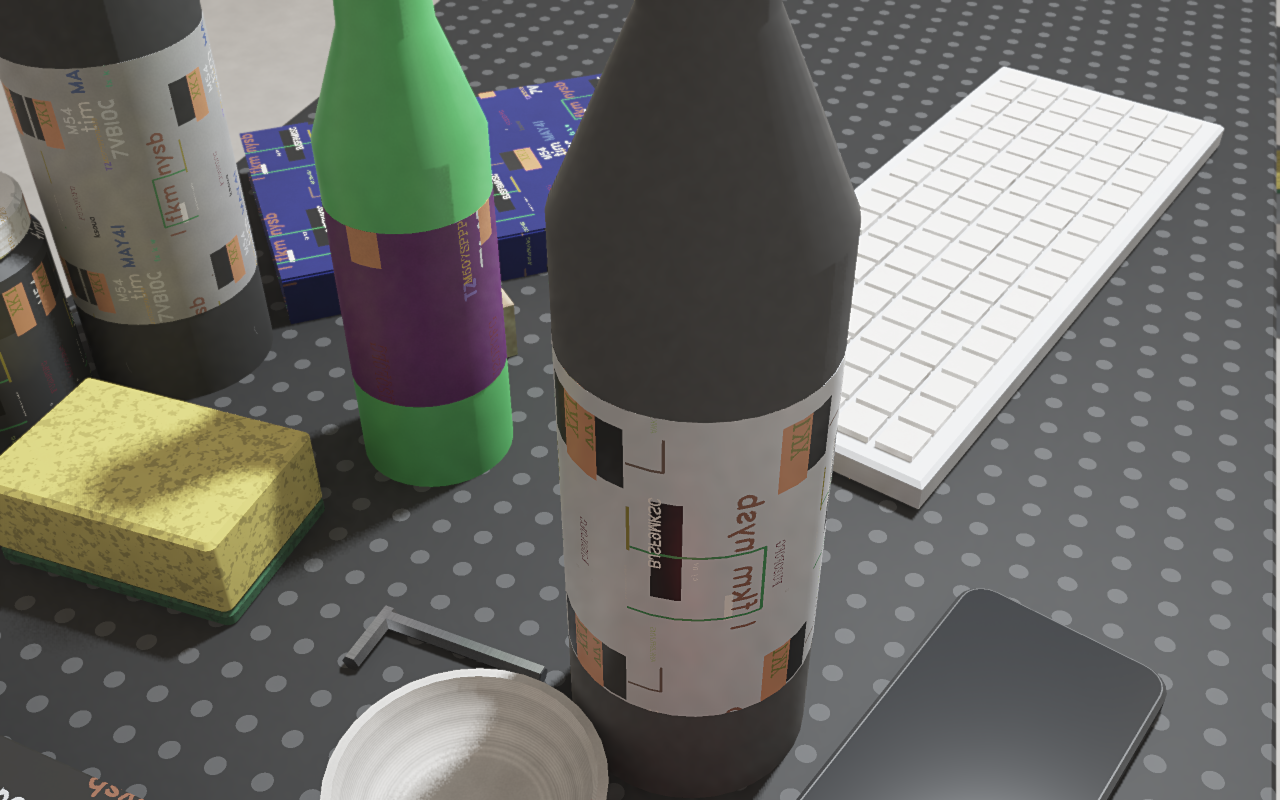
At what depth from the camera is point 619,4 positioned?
34.86 inches

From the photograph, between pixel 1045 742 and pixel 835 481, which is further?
pixel 835 481

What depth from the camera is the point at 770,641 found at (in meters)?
0.37

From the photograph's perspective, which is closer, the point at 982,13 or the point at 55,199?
the point at 55,199

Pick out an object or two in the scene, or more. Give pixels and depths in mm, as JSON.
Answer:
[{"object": "keyboard", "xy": [991, 261], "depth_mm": 607}]

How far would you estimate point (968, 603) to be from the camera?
455 millimetres

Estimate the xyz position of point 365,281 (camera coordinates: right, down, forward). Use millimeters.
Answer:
(-95, -41, 458)

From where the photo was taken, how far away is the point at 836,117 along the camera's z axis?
0.76 m

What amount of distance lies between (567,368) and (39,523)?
241 mm

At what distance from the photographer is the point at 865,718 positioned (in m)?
0.42

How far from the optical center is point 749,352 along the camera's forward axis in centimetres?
29.9

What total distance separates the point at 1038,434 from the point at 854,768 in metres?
0.19

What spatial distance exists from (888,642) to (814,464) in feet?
0.46

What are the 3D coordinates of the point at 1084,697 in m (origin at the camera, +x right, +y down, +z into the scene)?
(0.143, 0.096, 0.424)

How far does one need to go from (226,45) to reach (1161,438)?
2.27m

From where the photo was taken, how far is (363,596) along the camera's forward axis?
470 mm

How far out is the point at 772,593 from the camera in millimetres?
356
